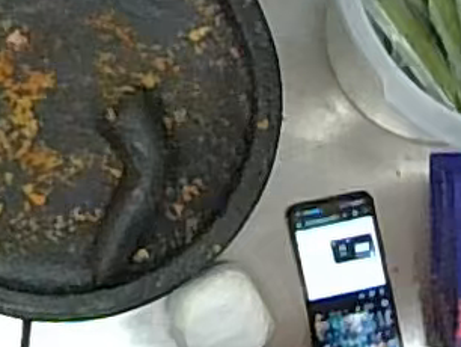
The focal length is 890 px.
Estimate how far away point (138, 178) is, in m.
0.69
